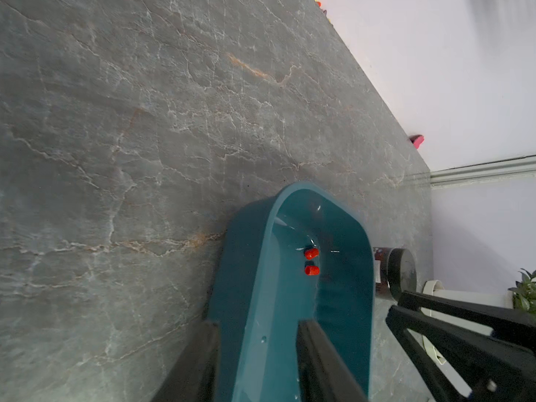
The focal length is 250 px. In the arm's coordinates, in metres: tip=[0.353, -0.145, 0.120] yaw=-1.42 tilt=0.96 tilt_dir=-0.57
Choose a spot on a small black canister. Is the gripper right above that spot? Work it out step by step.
Small black canister: pixel (394, 262)
Spot straight below the gripper: (148, 294)
Offset right in the image ≈ 0.304 m
Offset up in the image ≈ 0.008 m
Image right, in the arm's axes = (cos(yaw), sin(yaw)) = (cos(-1.42), sin(-1.42)) = (0.150, -0.989)
Image up, in the arm's axes = (-sin(yaw), cos(yaw)) = (0.989, 0.150)
Move = offset right · image right + offset up · image up = 0.304 · (0.150, -0.989) + 0.008 · (0.989, 0.150) = (0.054, -0.299) m
Target = tip + move = (0.353, -0.145) + (0.054, -0.299) = (0.407, -0.444) m
Distance to move = √(0.054² + (-0.299)²) = 0.304 m
Lined up (within 0.02 m)? 0.304 ≥ 0.02, so no
